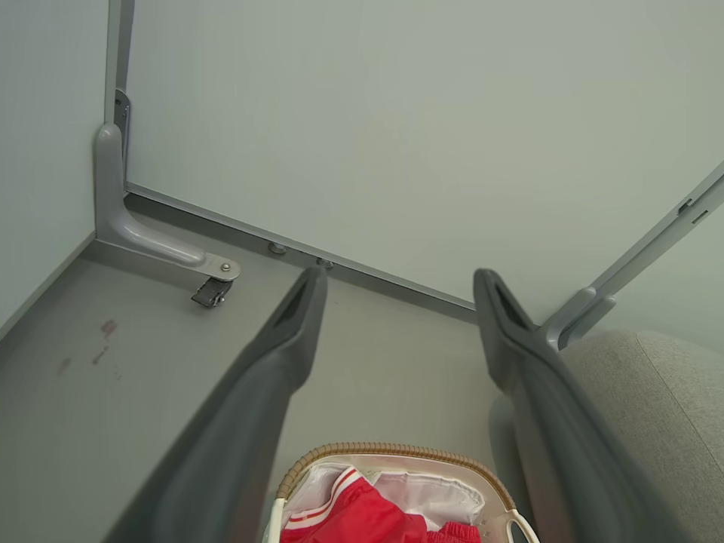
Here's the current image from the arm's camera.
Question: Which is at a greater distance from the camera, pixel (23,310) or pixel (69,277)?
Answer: pixel (69,277)

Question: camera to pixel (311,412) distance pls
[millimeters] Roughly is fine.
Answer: 583

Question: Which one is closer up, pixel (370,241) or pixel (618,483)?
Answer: pixel (618,483)

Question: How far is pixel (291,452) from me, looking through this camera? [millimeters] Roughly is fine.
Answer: 529

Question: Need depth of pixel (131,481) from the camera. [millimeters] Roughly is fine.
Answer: 438

